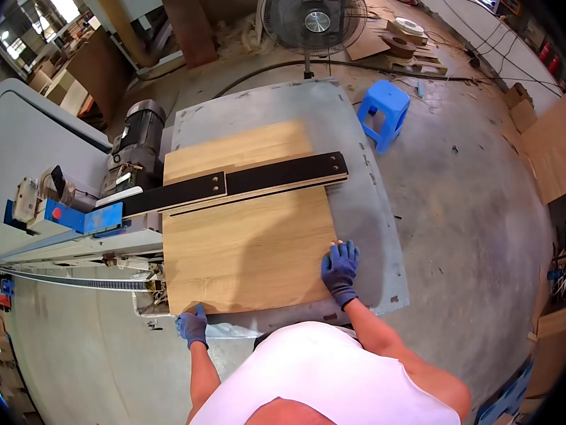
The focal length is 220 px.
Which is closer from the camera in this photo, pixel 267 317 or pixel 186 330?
pixel 186 330

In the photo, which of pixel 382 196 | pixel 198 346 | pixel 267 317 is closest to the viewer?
pixel 198 346

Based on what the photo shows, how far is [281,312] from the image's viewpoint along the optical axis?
2.014 feet

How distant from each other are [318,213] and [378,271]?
0.272 m

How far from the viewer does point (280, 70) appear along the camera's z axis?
176.3 centimetres

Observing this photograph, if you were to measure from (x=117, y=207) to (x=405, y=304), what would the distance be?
40.77 inches

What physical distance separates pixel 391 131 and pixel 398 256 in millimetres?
1079

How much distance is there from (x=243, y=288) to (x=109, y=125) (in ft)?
8.383

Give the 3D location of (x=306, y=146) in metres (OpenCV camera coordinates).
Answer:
(0.079, -0.218, 0.698)

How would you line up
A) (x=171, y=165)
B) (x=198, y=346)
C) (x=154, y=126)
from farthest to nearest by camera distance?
(x=154, y=126) → (x=171, y=165) → (x=198, y=346)

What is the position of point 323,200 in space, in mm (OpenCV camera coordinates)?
(128, -39, 686)

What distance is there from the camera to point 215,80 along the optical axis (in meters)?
1.856

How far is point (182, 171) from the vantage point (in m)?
0.752

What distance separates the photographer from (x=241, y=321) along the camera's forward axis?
1.994ft

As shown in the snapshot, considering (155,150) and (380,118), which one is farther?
(380,118)

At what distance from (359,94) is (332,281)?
1.761 m

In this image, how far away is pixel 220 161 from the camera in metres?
0.740

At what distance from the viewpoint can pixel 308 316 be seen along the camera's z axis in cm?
61.2

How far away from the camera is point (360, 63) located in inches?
68.23

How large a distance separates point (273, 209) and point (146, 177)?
0.530 metres

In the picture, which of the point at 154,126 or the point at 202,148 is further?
the point at 154,126

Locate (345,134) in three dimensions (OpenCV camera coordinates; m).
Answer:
(0.239, -0.290, 0.759)

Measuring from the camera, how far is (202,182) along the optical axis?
0.606 metres
